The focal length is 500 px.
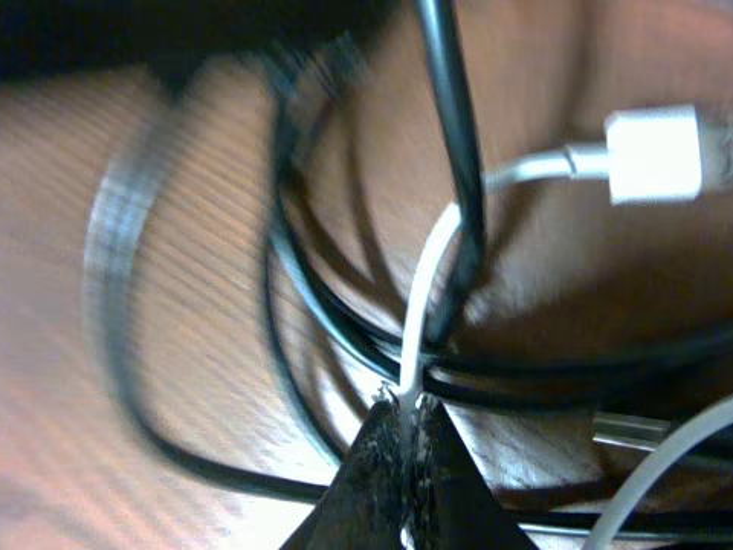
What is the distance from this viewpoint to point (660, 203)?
91 millimetres

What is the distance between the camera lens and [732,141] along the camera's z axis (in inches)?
3.35

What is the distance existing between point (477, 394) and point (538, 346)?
0.017m

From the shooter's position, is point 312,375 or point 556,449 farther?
point 312,375

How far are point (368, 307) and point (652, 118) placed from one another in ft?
0.234

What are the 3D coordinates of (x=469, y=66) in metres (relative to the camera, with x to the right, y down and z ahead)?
(0.022, -0.045, 0.106)

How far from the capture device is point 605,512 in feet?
0.312

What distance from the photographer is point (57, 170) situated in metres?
0.163

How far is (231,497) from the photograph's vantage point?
0.140 meters

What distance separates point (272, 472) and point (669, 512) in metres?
0.093

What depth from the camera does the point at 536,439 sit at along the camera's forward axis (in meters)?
0.104

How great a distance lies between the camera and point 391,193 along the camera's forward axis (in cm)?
11.5

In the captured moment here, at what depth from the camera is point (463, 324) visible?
0.358 ft

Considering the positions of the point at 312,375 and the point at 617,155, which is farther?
the point at 312,375

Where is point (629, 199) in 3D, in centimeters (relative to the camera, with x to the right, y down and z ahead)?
(5.2, -1.5, 9.3)

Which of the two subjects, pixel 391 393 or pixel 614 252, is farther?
pixel 391 393

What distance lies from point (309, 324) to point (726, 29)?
10.6cm

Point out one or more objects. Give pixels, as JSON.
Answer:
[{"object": "white cable", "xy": [539, 158]}]
